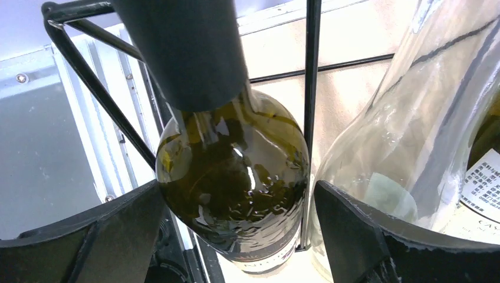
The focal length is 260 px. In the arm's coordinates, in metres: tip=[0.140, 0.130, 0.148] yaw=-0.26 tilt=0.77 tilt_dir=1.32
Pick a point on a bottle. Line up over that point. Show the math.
Bottle: at (233, 158)
Going straight down, the gripper lands at: (240, 184)
Error right in the image ≈ 0.000 m
Error up in the image ≈ 0.023 m
Image right, in the arm's axes = (cos(yaw), sin(yaw)) = (cos(-0.26), sin(-0.26)) = (0.966, -0.257)
Image up, in the arm's axes = (-sin(yaw), cos(yaw)) = (0.257, 0.966)
Move = error right × image right + error up × image up = 0.000 × (0.966, -0.257) + 0.023 × (0.257, 0.966) = (0.006, 0.022) m
New position = tip + move = (0.140, 0.130) + (0.006, 0.022) = (0.146, 0.152) m
Length of the move = √(0.006² + 0.022²) = 0.023 m
Lined up to begin with (within 0.02 m)? 0.023 ≥ 0.02, so no
